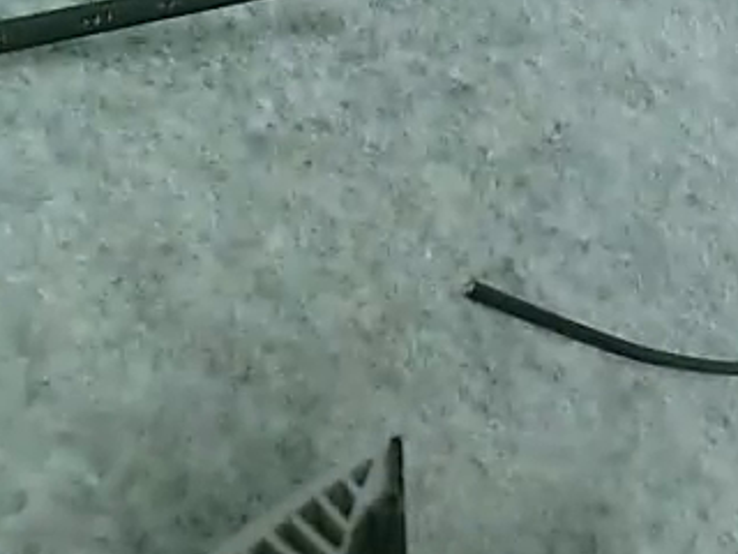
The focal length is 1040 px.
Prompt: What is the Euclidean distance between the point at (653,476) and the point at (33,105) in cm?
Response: approx 15 cm

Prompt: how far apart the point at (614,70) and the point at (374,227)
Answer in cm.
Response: Around 11 cm, point to point.

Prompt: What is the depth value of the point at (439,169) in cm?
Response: 24 cm, roughly.

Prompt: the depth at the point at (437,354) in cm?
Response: 22 cm.

